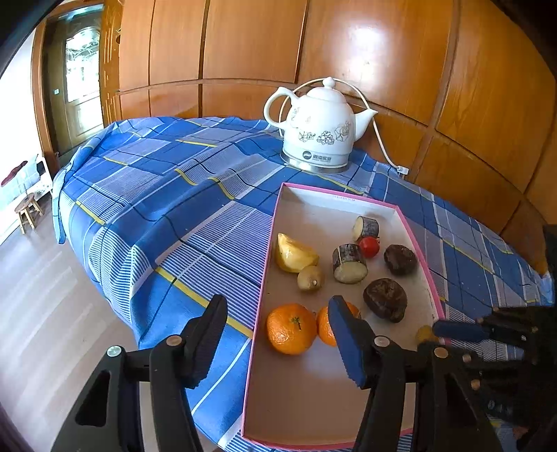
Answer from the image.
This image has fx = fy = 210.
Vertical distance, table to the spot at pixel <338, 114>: 5 inches
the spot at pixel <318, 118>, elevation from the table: 4 inches
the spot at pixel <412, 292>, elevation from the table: 0 inches
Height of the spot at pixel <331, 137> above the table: 3 inches
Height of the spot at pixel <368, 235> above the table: 1 inch
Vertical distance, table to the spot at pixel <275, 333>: 1 inch
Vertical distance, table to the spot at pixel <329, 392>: 0 inches
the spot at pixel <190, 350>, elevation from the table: 4 inches
